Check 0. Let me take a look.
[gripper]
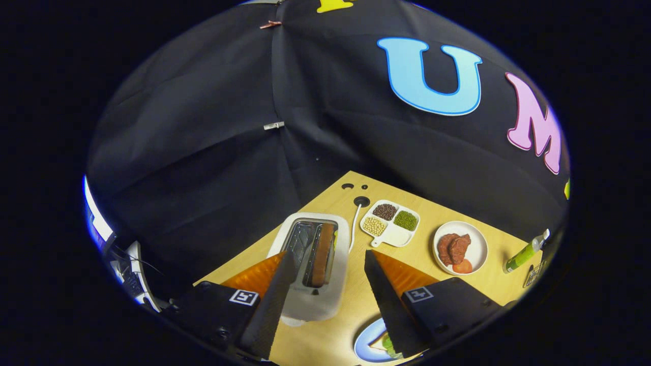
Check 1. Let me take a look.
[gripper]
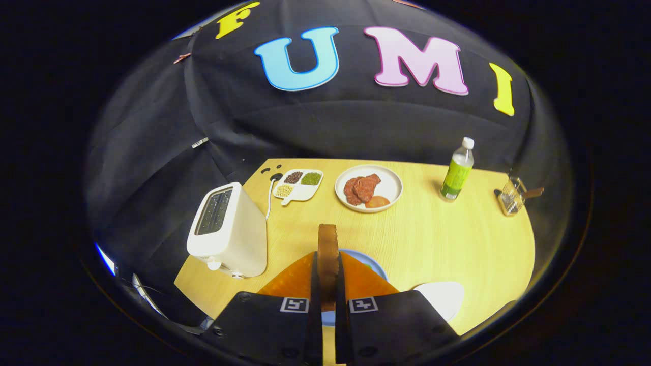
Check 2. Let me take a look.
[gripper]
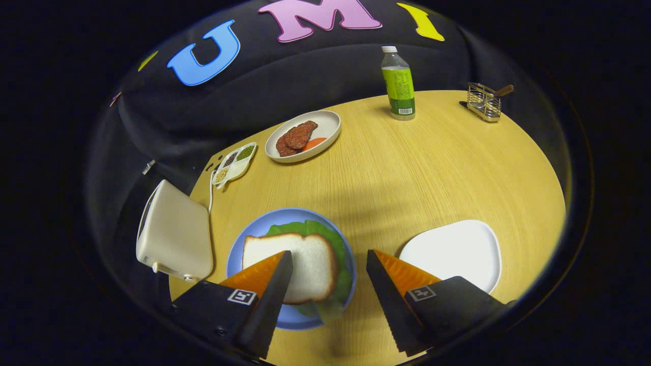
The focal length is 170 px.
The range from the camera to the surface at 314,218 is 210 mm.
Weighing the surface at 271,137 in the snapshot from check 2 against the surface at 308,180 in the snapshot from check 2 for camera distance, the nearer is the surface at 308,180 in the snapshot from check 2.
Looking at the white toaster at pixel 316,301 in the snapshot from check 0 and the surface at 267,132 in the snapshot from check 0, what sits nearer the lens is the white toaster at pixel 316,301 in the snapshot from check 0.
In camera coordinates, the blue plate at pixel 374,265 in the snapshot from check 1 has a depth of 304 mm.
